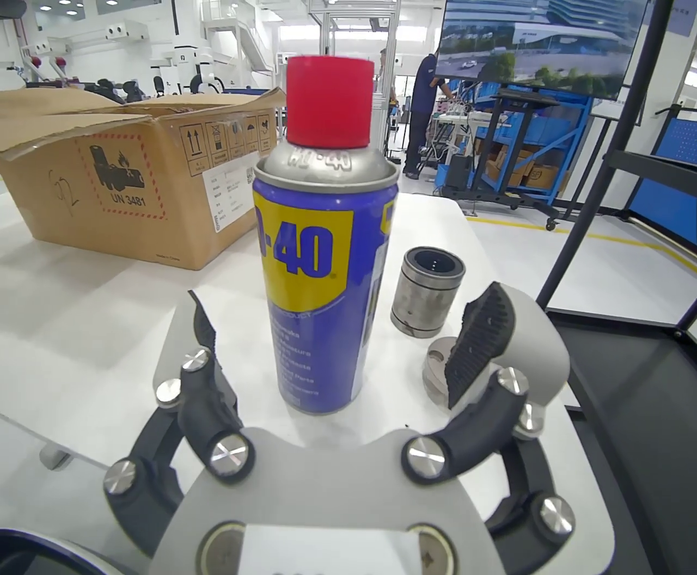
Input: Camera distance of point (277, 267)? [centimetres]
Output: 11.1 centimetres
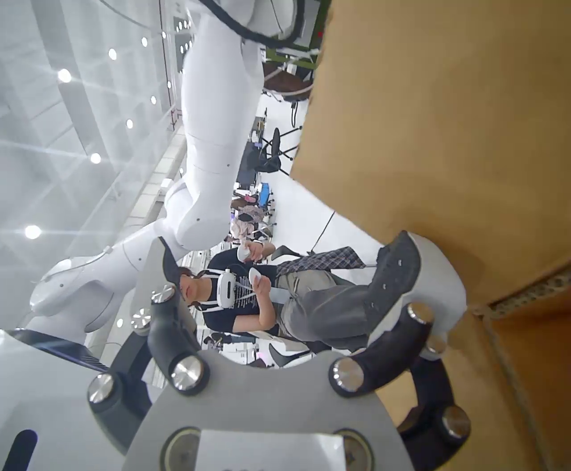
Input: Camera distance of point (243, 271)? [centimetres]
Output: 107.8 centimetres
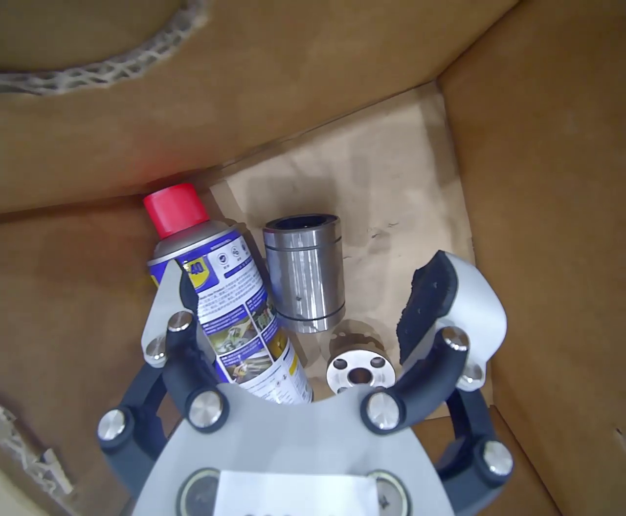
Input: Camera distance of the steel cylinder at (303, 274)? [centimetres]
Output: 13.7 centimetres
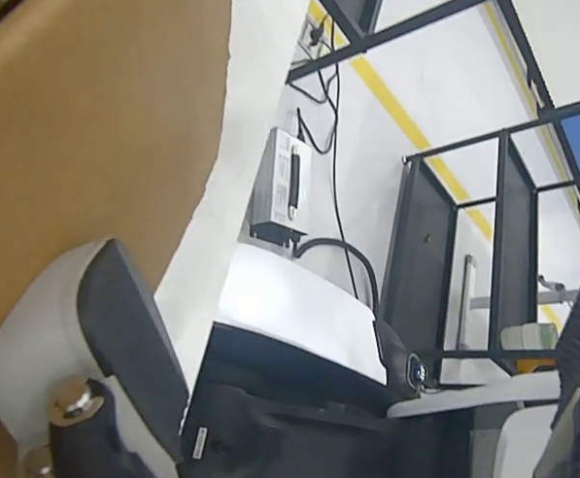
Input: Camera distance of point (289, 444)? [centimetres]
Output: 67.9 centimetres
